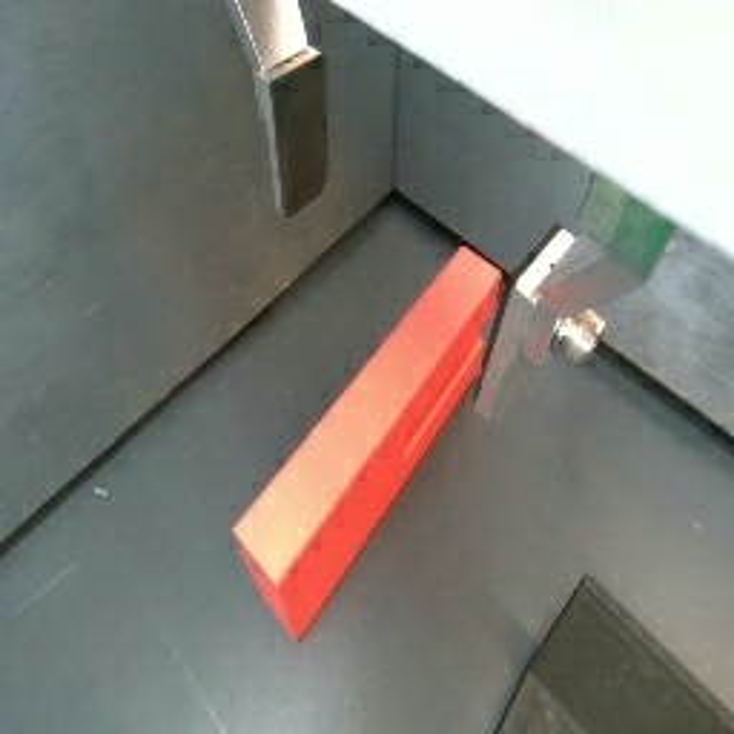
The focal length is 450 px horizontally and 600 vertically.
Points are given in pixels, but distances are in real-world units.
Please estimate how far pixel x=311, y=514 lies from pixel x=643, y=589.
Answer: 16.6 cm
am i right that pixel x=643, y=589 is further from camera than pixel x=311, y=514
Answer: Yes
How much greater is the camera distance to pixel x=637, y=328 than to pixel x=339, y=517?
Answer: 8.3 cm
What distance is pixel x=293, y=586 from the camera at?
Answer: 16.7 cm
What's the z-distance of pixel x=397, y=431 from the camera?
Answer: 19.0 cm
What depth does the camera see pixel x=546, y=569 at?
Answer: 21.7 cm
